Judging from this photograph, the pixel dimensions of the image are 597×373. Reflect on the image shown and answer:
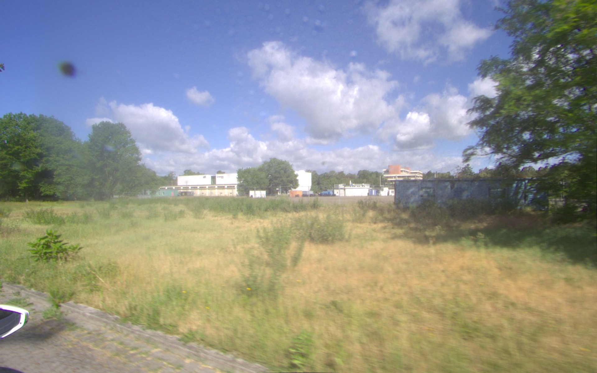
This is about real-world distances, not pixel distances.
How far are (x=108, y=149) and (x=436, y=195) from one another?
4421 centimetres

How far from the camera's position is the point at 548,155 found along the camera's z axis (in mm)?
9925

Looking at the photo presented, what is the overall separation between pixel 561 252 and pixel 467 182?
9.48 meters

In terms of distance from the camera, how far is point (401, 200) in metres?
16.1

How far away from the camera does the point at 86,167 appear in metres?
45.8

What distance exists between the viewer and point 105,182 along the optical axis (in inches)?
1706

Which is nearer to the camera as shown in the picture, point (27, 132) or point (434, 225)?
point (434, 225)

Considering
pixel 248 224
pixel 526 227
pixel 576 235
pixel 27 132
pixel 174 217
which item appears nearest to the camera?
pixel 576 235

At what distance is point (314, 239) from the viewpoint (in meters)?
8.58

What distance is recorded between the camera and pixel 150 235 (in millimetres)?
10256

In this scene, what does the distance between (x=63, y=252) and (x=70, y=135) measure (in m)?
73.1

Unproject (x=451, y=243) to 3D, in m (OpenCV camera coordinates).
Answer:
(3.69, 1.19, 7.39)

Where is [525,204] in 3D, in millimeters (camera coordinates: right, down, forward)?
(8385, 458, 11310)

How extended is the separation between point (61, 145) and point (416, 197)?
55.2 metres

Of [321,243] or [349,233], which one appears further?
[349,233]

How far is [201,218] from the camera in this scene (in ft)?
55.0

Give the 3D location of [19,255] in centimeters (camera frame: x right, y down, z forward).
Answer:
(-590, 129, 644)

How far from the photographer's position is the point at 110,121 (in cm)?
4397

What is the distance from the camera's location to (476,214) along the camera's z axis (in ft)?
40.2

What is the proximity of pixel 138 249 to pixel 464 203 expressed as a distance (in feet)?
41.7

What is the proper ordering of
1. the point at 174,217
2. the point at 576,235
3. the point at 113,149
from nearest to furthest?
the point at 576,235 → the point at 174,217 → the point at 113,149

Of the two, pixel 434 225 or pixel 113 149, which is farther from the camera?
pixel 113 149

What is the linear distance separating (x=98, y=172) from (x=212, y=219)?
38.3m
